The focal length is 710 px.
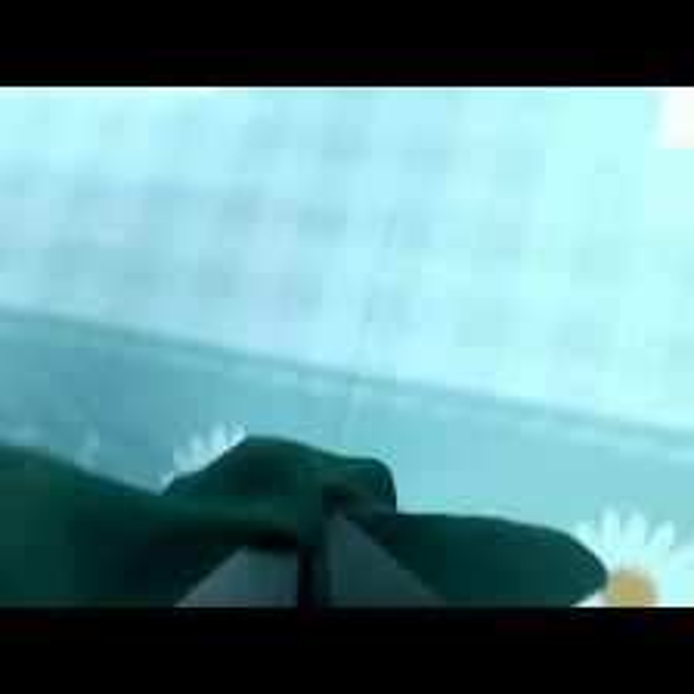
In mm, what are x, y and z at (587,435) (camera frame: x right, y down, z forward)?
(217, 37, 541)

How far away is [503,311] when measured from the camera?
0.58 metres

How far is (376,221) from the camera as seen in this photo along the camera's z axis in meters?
0.63

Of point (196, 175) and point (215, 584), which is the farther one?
point (196, 175)

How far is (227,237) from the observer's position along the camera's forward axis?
654 millimetres

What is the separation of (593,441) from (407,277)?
0.656 feet

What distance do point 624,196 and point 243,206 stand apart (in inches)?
12.91

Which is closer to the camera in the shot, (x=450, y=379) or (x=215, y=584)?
(x=215, y=584)

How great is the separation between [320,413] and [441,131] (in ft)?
0.92

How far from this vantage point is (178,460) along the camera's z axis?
609 millimetres

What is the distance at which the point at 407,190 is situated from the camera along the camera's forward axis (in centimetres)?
62.9

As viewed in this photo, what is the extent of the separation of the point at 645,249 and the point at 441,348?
17.9 cm

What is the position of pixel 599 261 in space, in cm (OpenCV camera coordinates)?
(24.1, -10.1, 57.5)

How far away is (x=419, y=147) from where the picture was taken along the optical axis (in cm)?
64.2

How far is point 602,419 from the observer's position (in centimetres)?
54.1

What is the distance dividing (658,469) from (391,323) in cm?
23.1

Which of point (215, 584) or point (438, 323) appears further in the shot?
point (438, 323)

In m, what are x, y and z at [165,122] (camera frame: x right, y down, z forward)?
(-0.134, -0.261, 0.701)

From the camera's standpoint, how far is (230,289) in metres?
0.64

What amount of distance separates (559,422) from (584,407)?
2.2 centimetres

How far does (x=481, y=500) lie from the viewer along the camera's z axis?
21.48 inches
